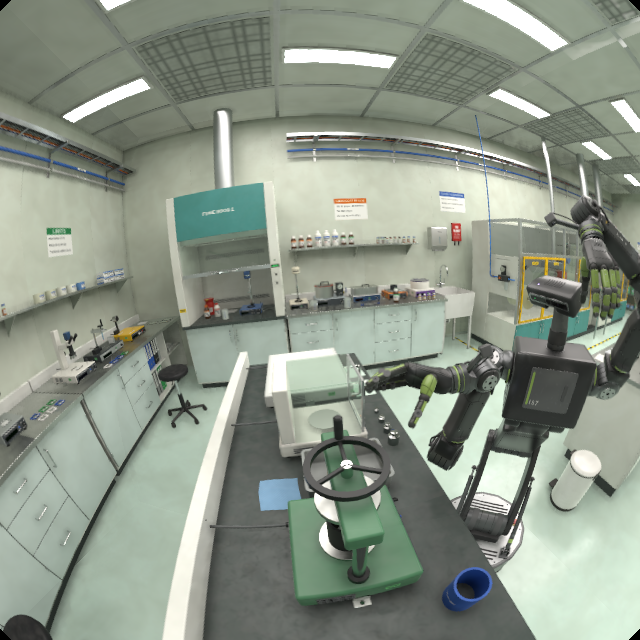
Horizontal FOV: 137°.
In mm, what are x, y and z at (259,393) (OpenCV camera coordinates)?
(-321, 390, 1360)

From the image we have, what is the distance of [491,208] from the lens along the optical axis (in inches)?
144.49

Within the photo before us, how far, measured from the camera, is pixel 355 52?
1.56m

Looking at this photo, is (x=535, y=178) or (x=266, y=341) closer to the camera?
(x=266, y=341)

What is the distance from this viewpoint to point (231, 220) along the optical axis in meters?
2.55

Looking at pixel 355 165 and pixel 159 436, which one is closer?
pixel 159 436

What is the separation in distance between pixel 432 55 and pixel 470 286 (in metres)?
3.49

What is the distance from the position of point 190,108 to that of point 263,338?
297.2 centimetres

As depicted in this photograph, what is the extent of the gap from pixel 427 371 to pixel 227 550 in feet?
2.31

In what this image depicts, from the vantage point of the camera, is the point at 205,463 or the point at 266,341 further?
the point at 266,341

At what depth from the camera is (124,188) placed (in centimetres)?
286.1

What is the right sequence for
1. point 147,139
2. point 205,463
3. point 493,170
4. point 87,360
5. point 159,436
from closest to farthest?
point 205,463 < point 87,360 < point 159,436 < point 147,139 < point 493,170

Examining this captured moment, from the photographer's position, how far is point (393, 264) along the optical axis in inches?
146.29

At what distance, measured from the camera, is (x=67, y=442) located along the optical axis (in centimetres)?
105.0

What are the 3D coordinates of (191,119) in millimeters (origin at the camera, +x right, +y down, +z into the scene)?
(-1663, -2595, 2504)

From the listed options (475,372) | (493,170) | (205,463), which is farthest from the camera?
(493,170)

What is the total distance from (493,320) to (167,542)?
4377mm

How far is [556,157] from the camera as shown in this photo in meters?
3.21

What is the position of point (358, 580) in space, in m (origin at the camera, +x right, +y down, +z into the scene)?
(0.078, 0.530, 0.357)

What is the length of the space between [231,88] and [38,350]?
3.23m

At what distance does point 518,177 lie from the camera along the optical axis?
3568 mm

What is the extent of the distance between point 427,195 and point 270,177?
2291mm

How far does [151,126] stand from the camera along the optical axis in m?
2.34
